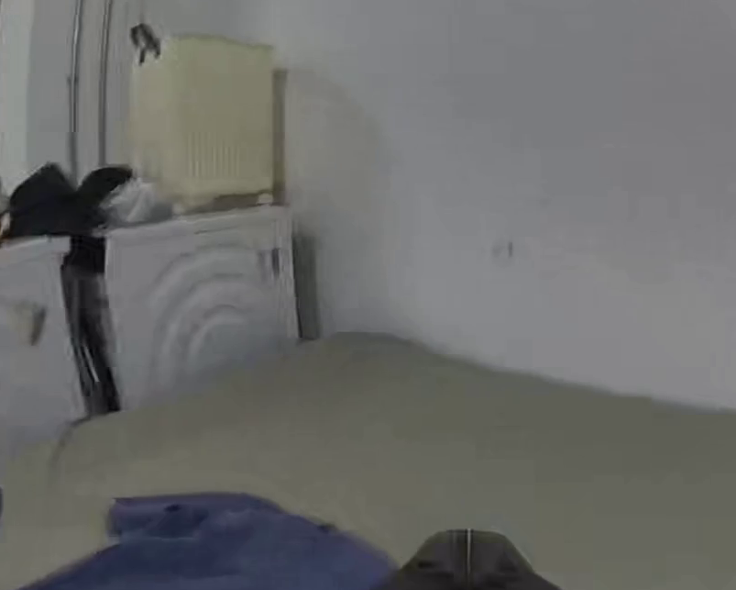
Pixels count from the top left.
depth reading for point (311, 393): 1025mm
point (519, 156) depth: 1108mm
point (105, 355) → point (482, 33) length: 1130mm
